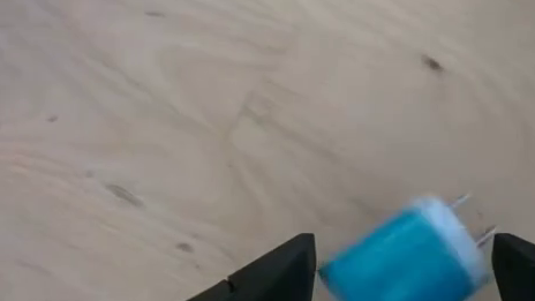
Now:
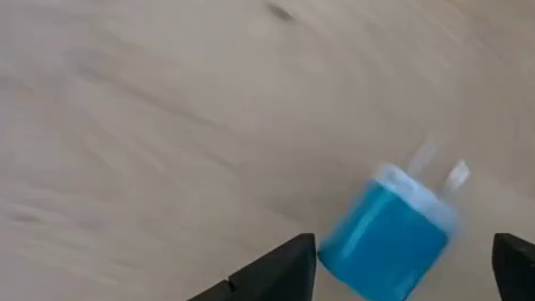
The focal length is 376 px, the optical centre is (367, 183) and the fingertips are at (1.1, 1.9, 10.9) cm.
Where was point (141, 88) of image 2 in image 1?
[295, 130]
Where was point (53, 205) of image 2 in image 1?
[206, 236]
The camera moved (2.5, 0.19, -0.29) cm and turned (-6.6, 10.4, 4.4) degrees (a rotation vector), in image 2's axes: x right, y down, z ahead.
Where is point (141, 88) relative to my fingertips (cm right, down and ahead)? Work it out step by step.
Match in image 1: (295, 130)
Lens distortion: small
Without the rotation = (295, 130) rotated by (6.6, -10.4, -4.4) degrees = (212, 90)
Shift in x = 212 - 141 = 71 px
Pixels from centre = 212 - 367 = -155 px
Depth = (focal length × move right - pixels from centre × move ahead) / shift = (376 × 2.5 - (-155) × (-0.29)) / 71 = (940 - 44.95) / 71 = 895.05 / 71 = 12.6 cm
Right of the camera = (x - centre x) × depth / focal length = (141 - 367) × 12.6 / 376 = -7.6 cm
Down from the camera = (y - centre y) × depth / focal length = (88 - 183) × 12.6 / 376 = -3.2 cm
Offset = (right, down, depth) - fingertips = (-7.6, -3.2, 12.6) - (1.1, 1.9, 10.9) = (-8.7, -5.1, 1.7) cm
Would closing now pinch that exact spot? no
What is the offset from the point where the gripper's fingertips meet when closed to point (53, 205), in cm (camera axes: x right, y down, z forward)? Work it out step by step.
Match in image 1: (206, 236)
Lens distortion: small
Without the rotation = (206, 236) rotated by (6.6, -10.4, -4.4) degrees = (124, 211)
Shift in x = 124 - 53 = 71 px
Pixels from centre = 124 - 367 = -243 px
Depth = (focal length × move right - pixels from centre × move ahead) / shift = (376 × 2.5 - (-243) × (-0.29)) / 71 = (940 - 70.47) / 71 = 869.53 / 71 = 12.2 cm
Right of the camera ≈ -10.3 cm
Down from the camera ≈ 0.8 cm
Offset = (right, down, depth) - fingertips = (-10.3, 0.8, 12.2) - (1.1, 1.9, 10.9) = (-11.4, -1.1, 1.3) cm
Would closing now pinch that exact spot? no
